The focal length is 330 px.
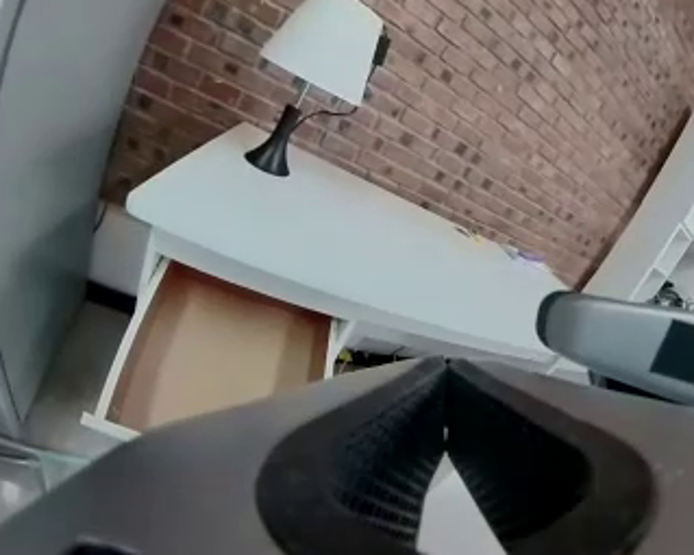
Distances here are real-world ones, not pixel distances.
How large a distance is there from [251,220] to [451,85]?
793 millimetres

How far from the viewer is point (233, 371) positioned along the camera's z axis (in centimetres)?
58.9

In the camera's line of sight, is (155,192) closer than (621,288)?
Yes

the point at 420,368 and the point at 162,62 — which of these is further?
the point at 162,62

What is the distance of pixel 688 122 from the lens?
1004mm

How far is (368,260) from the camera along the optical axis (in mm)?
573

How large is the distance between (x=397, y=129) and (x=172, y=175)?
70.5 centimetres

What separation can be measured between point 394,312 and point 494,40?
0.95 m

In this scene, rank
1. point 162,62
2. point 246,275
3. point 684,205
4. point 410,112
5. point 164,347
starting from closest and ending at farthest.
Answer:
1. point 246,275
2. point 164,347
3. point 162,62
4. point 410,112
5. point 684,205

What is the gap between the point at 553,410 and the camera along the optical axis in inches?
2.61

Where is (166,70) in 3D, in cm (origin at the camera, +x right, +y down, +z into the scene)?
(-52.2, -51.3, 76.7)

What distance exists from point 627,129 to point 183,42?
180.3 centimetres

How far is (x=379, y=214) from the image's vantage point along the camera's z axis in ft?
2.62

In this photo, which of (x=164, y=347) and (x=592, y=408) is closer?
(x=592, y=408)

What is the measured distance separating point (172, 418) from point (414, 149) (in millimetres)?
933

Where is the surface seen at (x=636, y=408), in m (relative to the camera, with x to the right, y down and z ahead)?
(0.062, 0.035, 0.057)

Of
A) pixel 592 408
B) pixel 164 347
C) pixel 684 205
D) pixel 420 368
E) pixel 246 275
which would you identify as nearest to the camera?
pixel 592 408

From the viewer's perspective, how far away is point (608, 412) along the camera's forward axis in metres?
0.06

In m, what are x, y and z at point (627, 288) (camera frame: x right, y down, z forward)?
(1.406, 0.138, 1.318)

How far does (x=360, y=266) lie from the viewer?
53.9cm

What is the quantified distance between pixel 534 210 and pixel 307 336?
3.627 ft

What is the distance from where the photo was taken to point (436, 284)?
619mm

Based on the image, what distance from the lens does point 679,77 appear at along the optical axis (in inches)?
35.44
